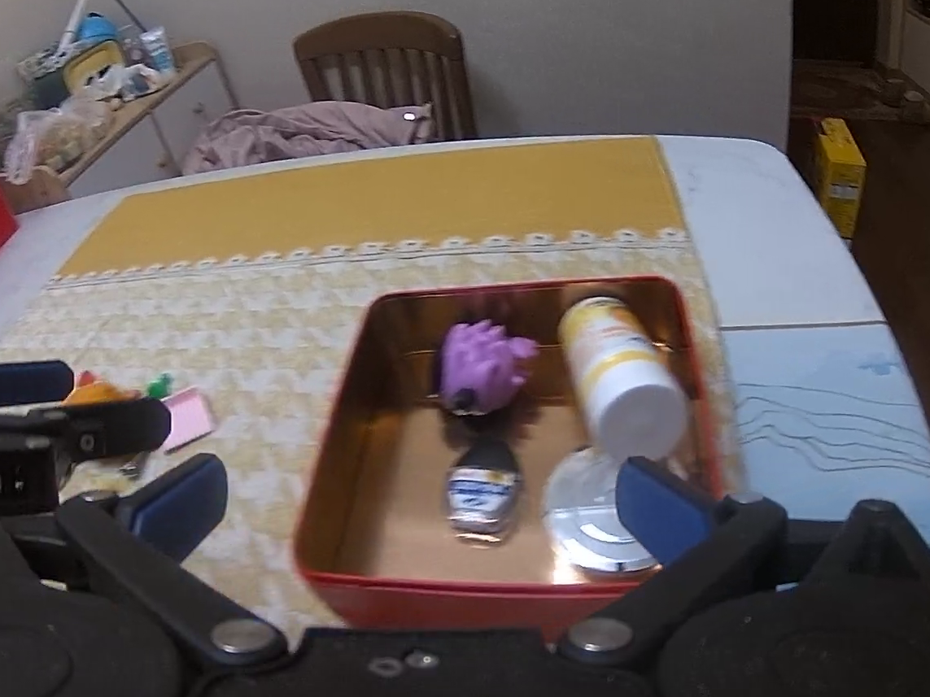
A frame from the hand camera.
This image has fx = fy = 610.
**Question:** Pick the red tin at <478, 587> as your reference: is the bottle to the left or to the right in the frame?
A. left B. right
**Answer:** B.

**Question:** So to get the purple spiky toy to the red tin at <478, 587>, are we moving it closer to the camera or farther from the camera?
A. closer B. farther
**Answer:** A.

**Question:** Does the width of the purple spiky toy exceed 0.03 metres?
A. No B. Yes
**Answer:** B.

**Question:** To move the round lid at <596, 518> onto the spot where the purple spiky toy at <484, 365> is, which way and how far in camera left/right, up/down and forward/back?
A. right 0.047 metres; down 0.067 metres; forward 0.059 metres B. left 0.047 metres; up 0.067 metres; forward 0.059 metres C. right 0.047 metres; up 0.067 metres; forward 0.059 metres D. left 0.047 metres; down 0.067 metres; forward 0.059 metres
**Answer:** B.

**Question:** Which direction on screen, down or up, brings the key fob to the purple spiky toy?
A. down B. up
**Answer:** B.

